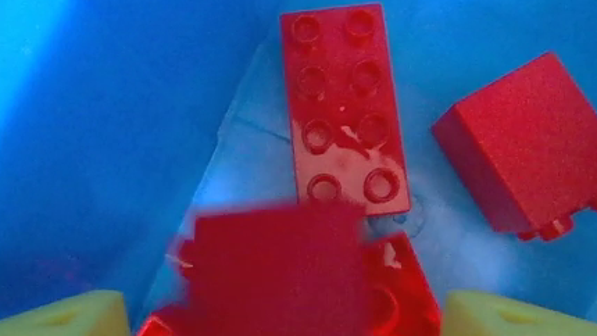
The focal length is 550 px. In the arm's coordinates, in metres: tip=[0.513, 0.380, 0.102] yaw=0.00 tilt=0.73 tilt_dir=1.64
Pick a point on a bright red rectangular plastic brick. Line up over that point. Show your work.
Bright red rectangular plastic brick: at (278, 303)
Going straight down, the gripper lands at: (292, 303)
Gap right in the image ≈ -0.003 m
Gap up in the image ≈ 0.000 m
Image right, in the arm's axes = (cos(yaw), sin(yaw)) = (cos(0.00), sin(0.00)) = (1.000, 0.000)
Image up, in the arm's axes = (-sin(yaw), cos(yaw)) = (0.000, 1.000)
Move = gap right × image right + gap up × image up = -0.003 × (1.000, 0.000) + 0.000 × (0.000, 1.000) = (-0.003, 0.000) m
Target = tip + move = (0.513, 0.380) + (-0.003, 0.000) = (0.510, 0.380) m
Distance to move = √((-0.003)² + 0.000²) = 0.003 m
Lined up already (within 0.02 m)? 0.003 < 0.02, so yes
